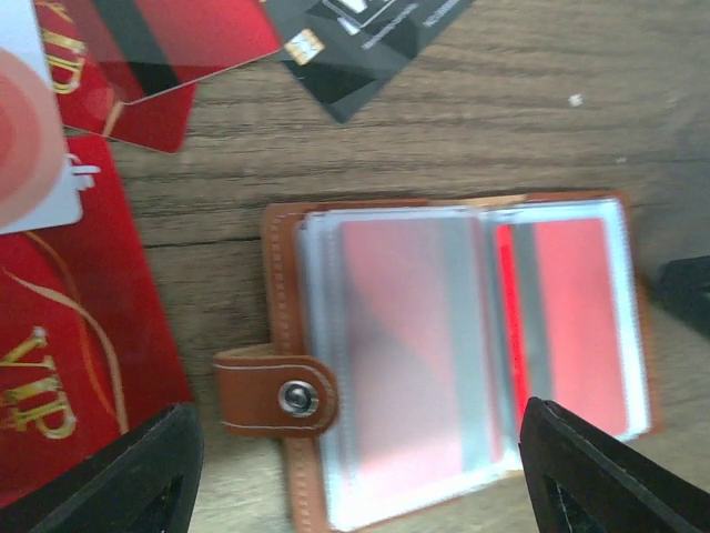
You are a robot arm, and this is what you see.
Query: To move the red VIP card at (x=151, y=47) off the picture by the shortest route, should it be slid right or left?
Result: left
Query: Looking at the front of a transparency of this image, is the black card at (x=346, y=47) on the right or left of the red VIP card at (x=151, y=47)?
Result: right
